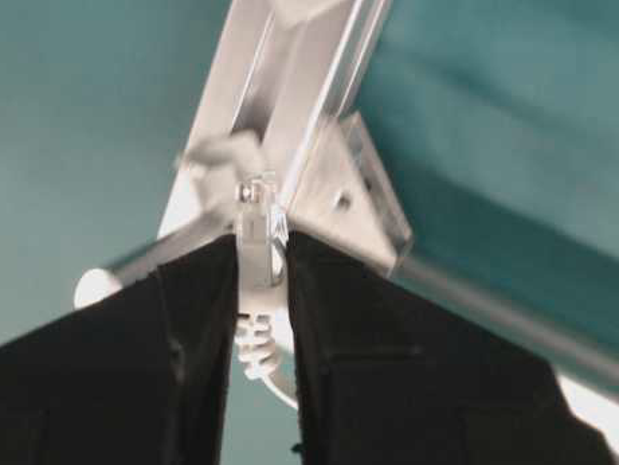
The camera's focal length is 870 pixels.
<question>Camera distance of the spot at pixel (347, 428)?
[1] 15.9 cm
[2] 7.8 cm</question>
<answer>2</answer>
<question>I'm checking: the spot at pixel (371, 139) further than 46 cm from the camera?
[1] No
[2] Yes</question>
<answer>1</answer>
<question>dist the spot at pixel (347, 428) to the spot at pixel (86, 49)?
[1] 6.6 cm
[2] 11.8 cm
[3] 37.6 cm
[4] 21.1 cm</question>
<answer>4</answer>
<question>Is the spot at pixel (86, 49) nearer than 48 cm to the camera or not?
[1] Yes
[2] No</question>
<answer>1</answer>
